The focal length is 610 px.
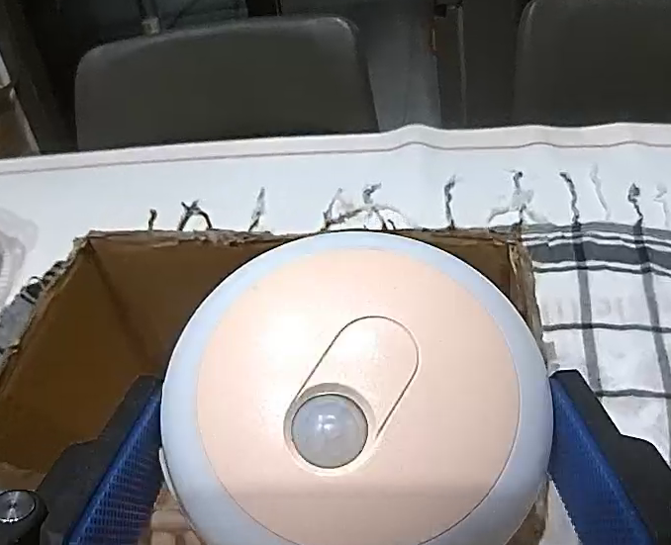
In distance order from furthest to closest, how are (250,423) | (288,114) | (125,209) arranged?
(288,114), (125,209), (250,423)

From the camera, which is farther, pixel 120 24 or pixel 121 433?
pixel 120 24

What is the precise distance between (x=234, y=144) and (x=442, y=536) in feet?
1.980

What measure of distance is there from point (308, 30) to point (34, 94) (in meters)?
1.356

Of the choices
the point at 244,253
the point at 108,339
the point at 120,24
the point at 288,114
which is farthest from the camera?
the point at 120,24

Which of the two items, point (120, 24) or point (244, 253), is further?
point (120, 24)

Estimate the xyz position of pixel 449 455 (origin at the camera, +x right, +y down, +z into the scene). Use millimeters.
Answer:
(17, 28, 89)

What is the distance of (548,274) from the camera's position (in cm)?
44.5

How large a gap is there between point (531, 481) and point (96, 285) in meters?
0.276

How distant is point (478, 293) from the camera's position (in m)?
0.105

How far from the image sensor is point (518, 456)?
92mm

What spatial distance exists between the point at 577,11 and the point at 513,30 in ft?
3.435

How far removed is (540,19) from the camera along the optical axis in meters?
0.589

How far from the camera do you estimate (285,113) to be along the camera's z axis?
648 millimetres

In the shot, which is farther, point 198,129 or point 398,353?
point 198,129

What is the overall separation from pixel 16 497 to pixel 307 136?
608 millimetres

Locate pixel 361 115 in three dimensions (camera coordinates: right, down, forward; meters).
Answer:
(0.027, -0.165, 0.628)

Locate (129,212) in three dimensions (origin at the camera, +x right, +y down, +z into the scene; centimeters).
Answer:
(-20.8, -5.8, 58.9)

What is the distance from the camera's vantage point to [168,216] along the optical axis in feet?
1.884

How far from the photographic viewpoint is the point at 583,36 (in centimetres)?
58.5

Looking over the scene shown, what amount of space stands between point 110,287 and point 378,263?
0.849ft

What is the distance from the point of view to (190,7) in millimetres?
1492

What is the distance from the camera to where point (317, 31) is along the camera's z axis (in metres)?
0.607
